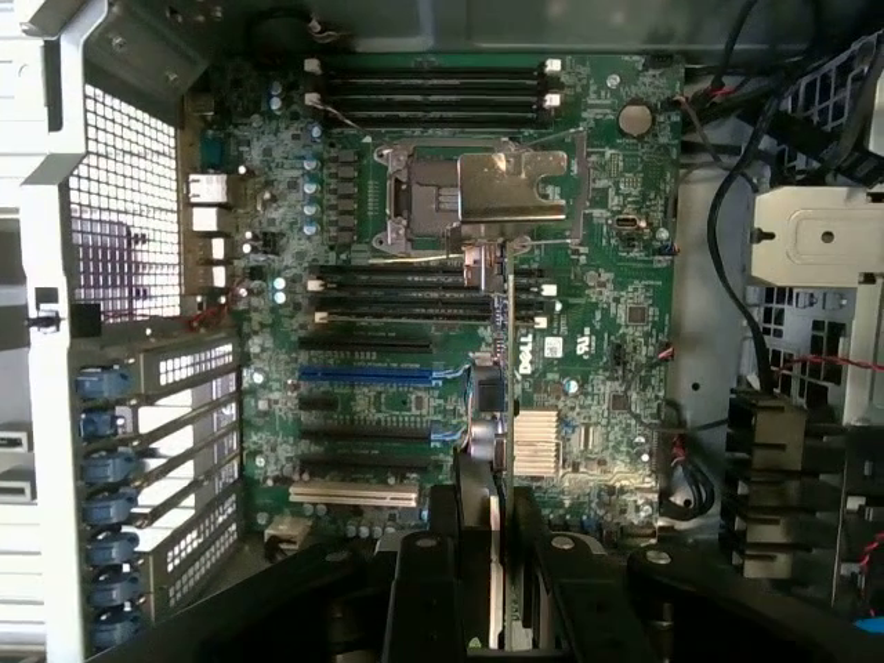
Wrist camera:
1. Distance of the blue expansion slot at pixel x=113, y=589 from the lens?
around 10.1 inches
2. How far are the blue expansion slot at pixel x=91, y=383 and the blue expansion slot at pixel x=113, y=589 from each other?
around 3.9 inches
